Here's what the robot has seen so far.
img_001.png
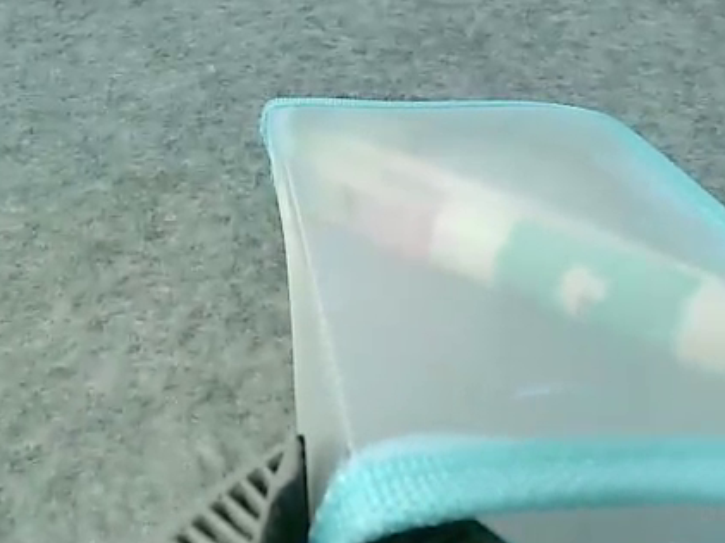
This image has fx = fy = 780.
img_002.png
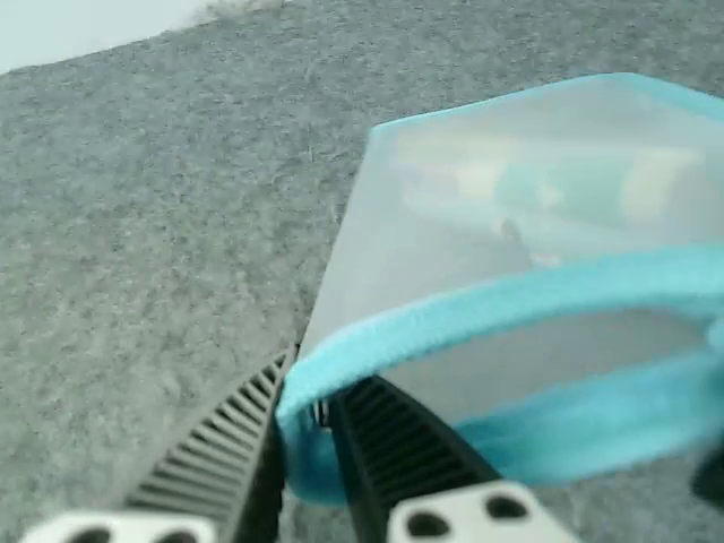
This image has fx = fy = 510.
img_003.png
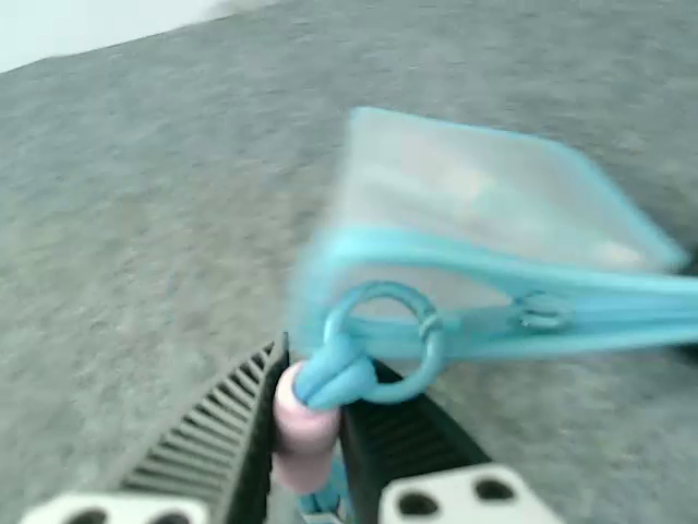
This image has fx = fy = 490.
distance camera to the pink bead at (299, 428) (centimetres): 10.2
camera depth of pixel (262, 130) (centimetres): 32.7
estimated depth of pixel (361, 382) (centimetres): 9.7
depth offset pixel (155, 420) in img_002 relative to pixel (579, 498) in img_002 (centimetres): 3.4
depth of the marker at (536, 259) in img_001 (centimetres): 23.9
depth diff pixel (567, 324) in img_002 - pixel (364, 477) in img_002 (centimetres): 12.3
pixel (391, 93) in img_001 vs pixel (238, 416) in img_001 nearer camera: pixel (238, 416) in img_001
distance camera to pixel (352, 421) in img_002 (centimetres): 10.0
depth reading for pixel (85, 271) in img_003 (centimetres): 27.4
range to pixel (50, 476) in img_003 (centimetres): 21.0
